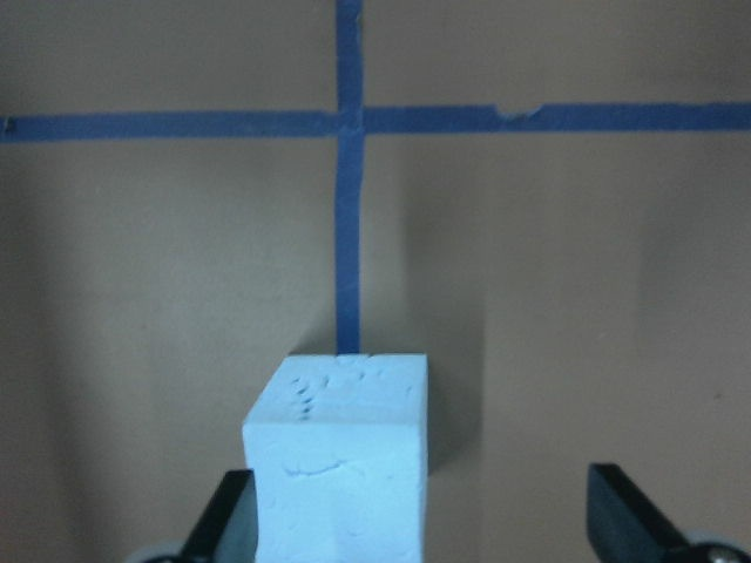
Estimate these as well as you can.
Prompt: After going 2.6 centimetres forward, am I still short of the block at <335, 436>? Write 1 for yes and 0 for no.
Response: 0

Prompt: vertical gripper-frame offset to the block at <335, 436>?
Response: 0.9 centimetres up

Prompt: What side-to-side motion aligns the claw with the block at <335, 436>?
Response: 2.6 centimetres to the left

